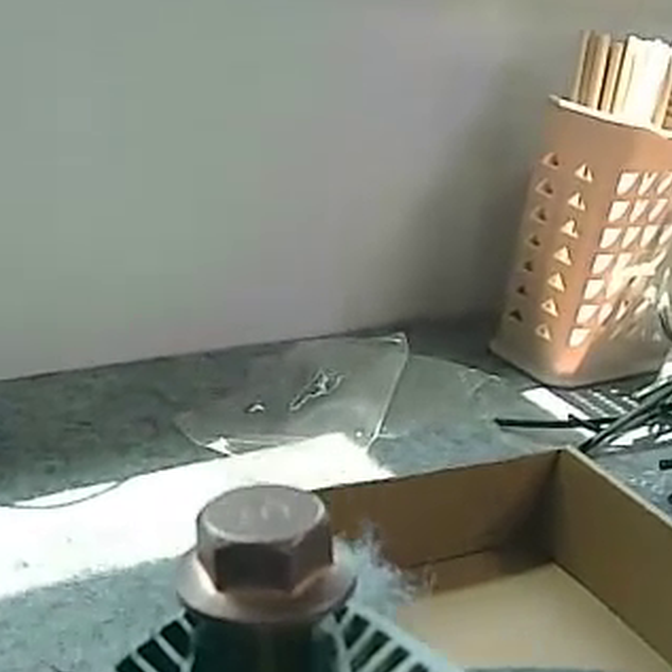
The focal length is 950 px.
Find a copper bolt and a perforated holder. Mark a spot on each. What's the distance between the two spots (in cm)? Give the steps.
Copper bolt: pixel (263, 567), depth ~ 11.2 cm
Perforated holder: pixel (607, 193), depth ~ 54.2 cm
Offset in the image plane ~ 24.5 cm
Depth offset = 54.2 - 11.2 = 43.0 cm
Straight-line distance = sqrt(offset in the image plane**2 + depth offset**2) = sqrt(24.5**2 + 43.0**2) = 49.5 cm
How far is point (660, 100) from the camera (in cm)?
56.7
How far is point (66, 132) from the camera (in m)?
0.47
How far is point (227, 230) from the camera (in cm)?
54.3
